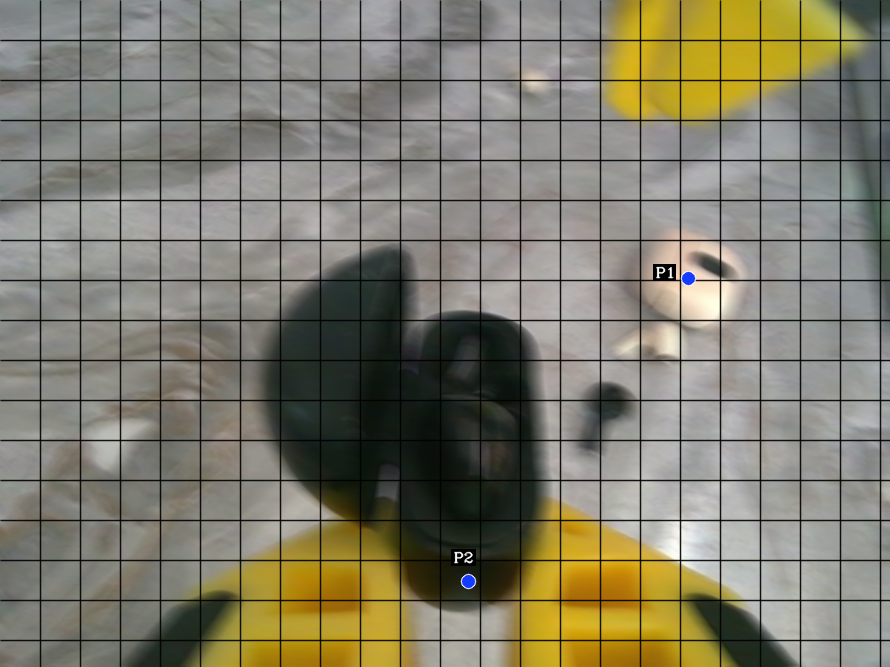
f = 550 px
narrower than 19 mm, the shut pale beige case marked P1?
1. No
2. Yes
1.
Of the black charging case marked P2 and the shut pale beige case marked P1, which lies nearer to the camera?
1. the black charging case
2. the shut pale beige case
1.
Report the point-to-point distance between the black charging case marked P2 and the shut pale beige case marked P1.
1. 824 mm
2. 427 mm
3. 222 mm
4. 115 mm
3.
